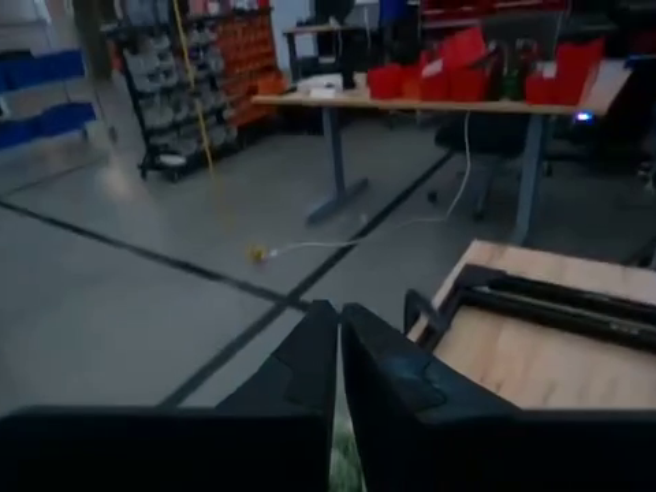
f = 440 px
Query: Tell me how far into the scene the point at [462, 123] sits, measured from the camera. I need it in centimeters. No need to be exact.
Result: 251cm
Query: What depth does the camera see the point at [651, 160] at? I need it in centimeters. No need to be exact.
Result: 281cm
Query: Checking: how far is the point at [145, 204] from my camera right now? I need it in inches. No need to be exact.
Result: 133in
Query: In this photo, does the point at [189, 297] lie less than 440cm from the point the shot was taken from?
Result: yes
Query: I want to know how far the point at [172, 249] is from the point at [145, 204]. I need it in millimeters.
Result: 901mm
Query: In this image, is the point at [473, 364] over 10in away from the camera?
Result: yes
